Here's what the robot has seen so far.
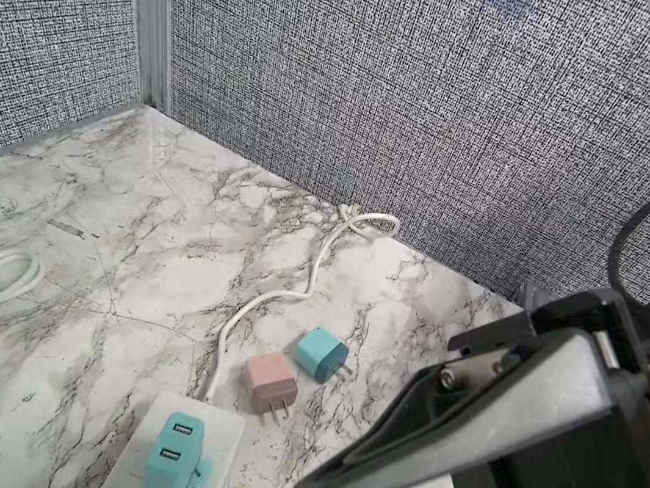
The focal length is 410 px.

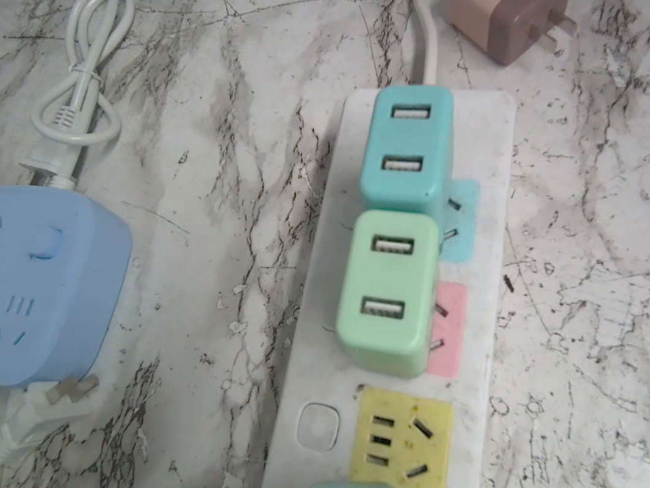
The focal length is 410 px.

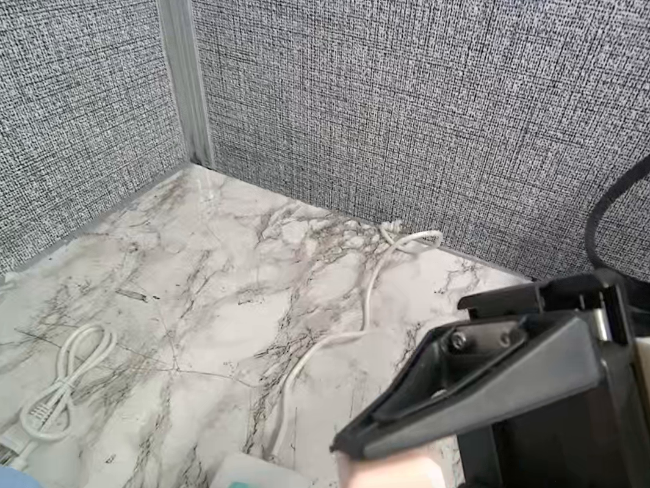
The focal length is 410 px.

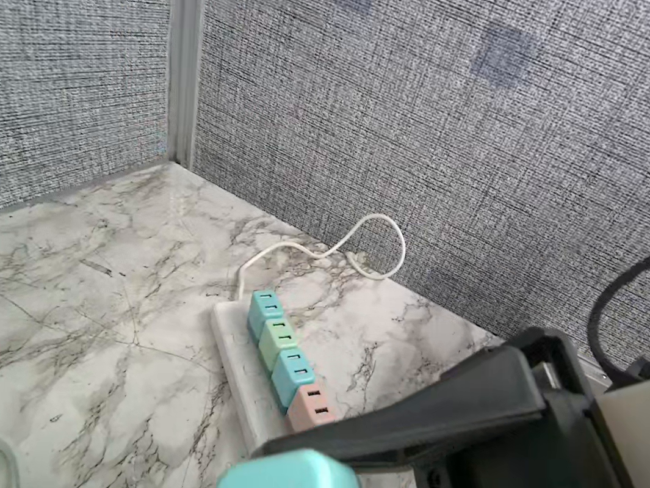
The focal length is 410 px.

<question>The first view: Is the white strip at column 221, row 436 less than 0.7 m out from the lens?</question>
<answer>yes</answer>
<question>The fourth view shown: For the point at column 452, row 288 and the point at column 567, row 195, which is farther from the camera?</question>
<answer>the point at column 452, row 288</answer>
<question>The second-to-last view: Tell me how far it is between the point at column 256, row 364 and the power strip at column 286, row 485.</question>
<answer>0.141 m</answer>
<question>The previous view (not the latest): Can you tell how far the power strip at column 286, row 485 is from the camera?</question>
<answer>0.324 m</answer>
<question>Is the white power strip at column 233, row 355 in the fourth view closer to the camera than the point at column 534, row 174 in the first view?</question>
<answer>yes</answer>
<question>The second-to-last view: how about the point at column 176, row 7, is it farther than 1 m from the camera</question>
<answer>no</answer>
